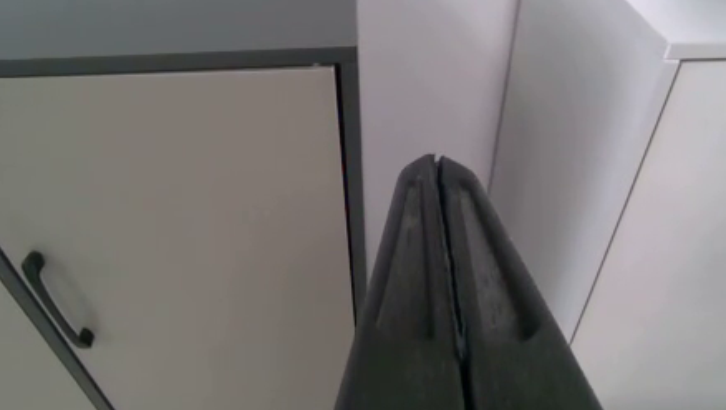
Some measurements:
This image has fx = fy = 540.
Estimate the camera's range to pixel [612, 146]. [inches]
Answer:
14.8
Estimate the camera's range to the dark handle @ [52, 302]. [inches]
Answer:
16.7
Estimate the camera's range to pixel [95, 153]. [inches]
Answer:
13.3
